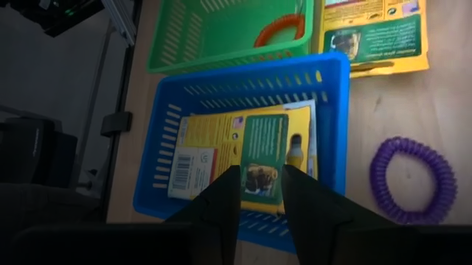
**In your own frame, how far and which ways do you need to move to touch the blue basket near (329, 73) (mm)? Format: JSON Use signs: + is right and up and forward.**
{"right_mm": 47, "up_mm": 39, "forward_mm": 56}

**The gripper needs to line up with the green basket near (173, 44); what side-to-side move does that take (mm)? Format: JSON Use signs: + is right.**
{"right_mm": -76}

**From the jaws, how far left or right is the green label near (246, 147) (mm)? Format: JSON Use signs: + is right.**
{"right_mm": -4}

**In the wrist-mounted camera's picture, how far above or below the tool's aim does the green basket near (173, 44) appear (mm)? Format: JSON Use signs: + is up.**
{"up_mm": 56}

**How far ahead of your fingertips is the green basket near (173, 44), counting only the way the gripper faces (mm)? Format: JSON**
{"estimate_mm": 164}

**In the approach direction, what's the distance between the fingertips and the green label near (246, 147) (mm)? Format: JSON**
{"estimate_mm": 62}

